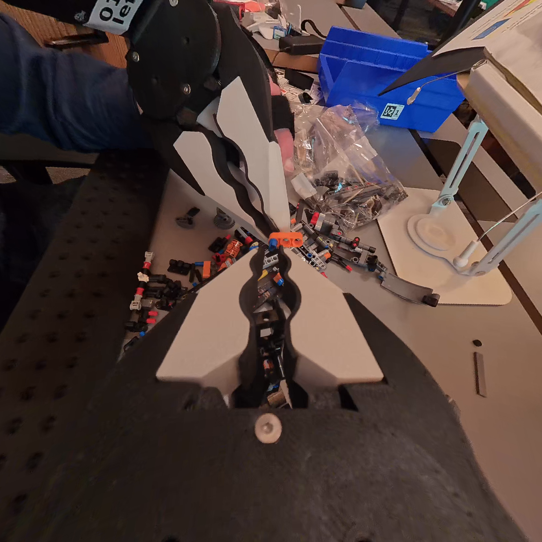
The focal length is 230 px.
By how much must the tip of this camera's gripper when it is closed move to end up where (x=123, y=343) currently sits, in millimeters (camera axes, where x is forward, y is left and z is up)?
(71, 145, -86)

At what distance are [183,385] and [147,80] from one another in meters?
0.188

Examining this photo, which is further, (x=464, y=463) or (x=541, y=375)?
(x=541, y=375)

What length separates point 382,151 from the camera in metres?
0.473

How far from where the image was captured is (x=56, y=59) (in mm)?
265

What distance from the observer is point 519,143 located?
0.202 m

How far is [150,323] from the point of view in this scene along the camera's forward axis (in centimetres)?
23.7

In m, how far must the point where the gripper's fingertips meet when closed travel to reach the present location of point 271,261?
0.111

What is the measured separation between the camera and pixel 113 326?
0.706 feet

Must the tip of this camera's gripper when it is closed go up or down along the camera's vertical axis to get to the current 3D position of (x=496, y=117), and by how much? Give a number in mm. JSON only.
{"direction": "up", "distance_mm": 139}

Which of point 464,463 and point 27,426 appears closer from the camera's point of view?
point 464,463

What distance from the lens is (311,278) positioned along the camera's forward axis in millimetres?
104

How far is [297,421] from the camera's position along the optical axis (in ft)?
0.166

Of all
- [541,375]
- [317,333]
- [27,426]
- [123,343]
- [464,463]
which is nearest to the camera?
[464,463]

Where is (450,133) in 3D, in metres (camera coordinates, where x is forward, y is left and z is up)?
(0.556, -0.438, 0.335)

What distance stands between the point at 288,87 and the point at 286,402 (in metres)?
0.674

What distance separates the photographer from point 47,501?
0.042 meters

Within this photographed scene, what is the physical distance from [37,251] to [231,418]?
424 millimetres

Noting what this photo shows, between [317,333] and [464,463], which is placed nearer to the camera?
[464,463]

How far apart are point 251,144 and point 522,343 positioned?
394mm

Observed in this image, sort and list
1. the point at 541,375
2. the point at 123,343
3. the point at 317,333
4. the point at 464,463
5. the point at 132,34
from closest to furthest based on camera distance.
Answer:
the point at 464,463
the point at 317,333
the point at 132,34
the point at 123,343
the point at 541,375

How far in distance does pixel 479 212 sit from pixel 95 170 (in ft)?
2.044

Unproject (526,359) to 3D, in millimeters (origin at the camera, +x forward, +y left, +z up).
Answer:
(274, -307, -107)

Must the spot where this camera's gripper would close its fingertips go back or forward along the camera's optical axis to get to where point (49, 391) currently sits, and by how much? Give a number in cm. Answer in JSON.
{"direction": "forward", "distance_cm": 2.8}

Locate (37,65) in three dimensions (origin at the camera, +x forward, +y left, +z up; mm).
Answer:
(261, 268, 236)

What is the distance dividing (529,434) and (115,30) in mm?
478

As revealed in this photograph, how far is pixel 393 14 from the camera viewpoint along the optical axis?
3077 mm
